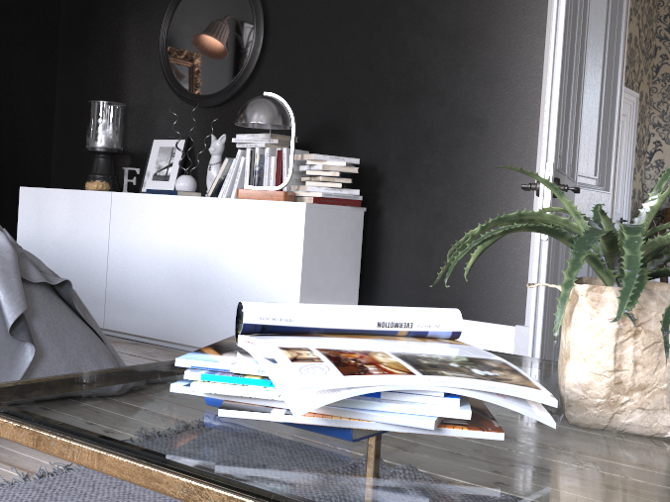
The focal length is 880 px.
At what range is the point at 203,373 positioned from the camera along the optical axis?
3.36 ft

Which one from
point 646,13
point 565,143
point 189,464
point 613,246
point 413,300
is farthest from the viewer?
point 646,13

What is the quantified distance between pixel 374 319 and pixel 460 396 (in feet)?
0.63

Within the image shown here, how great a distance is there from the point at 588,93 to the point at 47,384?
13.0 ft

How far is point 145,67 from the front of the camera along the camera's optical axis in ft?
19.9

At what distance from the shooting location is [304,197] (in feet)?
15.6

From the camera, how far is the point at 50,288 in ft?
11.4

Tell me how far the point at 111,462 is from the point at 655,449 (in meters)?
0.66

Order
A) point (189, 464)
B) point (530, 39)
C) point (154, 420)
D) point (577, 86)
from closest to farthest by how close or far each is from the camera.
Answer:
point (189, 464), point (154, 420), point (577, 86), point (530, 39)

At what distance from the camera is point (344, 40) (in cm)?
512

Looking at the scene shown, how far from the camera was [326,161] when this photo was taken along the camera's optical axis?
475 cm

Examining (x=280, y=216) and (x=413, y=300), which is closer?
(x=280, y=216)

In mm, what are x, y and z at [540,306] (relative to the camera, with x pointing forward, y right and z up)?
(3385, 778, -210)

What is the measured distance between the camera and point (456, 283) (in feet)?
15.5

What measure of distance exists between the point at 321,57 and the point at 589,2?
158cm

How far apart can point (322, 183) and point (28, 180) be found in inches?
111

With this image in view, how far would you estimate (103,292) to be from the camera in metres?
5.32

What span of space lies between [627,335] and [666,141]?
36.2 ft

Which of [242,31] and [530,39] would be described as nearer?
[530,39]

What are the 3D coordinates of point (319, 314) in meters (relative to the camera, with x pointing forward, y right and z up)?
(1.17, -0.02, -0.08)

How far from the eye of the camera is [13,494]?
238 cm

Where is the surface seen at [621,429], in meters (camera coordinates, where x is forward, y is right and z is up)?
(1.18, 0.37, -0.23)

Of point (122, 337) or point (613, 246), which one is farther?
point (122, 337)
